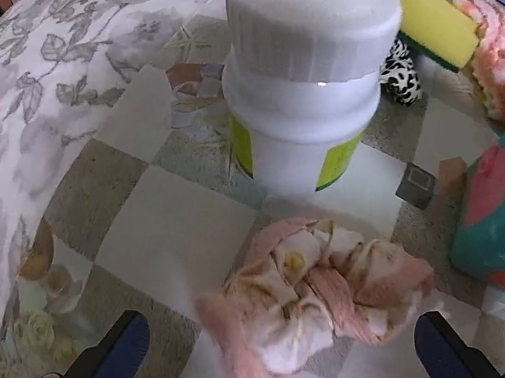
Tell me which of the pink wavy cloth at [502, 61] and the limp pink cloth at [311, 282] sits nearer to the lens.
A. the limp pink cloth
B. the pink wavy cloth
A.

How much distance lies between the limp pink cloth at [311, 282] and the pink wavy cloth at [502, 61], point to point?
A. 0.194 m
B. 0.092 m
A.

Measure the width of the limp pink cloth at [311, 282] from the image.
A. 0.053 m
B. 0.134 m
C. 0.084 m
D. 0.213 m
A.

